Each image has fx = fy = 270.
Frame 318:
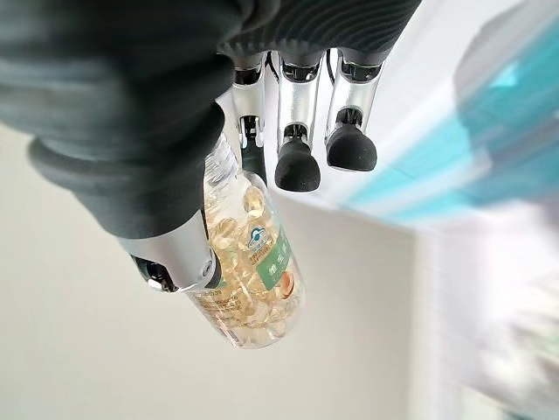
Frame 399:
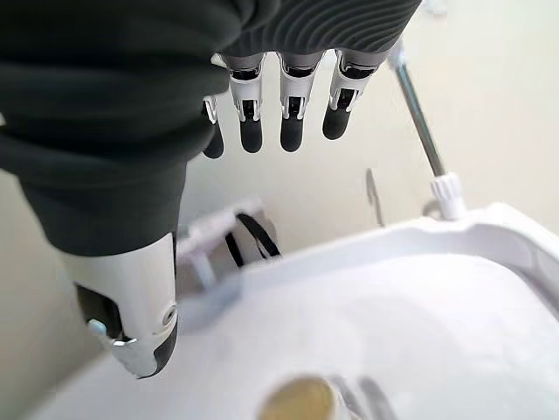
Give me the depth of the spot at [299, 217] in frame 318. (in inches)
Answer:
19.9
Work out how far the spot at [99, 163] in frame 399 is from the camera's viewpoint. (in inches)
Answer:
2.1
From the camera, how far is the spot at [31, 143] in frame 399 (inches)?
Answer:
2.0
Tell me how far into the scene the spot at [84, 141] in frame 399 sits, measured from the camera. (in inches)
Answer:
2.1
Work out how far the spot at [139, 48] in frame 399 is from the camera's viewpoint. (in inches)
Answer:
1.9
